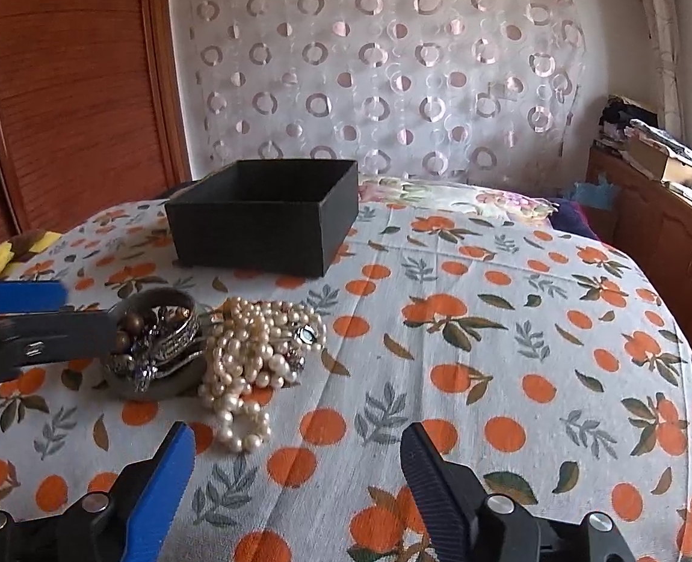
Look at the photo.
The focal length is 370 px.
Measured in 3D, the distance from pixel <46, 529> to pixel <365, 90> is 218.2 cm.
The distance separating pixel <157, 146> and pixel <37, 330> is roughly 138.9 cm.
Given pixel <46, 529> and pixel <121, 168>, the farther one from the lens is pixel <121, 168>.
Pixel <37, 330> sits 9.3 cm from the camera.
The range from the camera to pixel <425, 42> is 169.0 cm.
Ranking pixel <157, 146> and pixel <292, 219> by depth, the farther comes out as pixel <157, 146>.
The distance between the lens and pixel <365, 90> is 190.1 cm.
